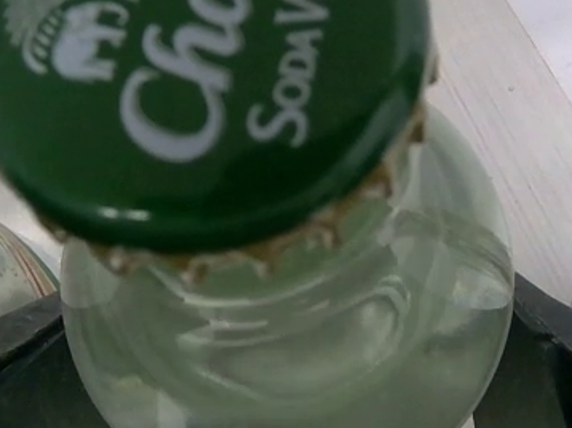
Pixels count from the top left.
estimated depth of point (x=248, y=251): 0.064 m
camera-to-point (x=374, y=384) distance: 0.092 m
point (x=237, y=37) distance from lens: 0.064 m
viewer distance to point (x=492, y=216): 0.106 m
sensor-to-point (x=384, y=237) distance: 0.087 m
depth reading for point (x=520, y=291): 0.104 m
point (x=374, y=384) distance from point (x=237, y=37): 0.054 m
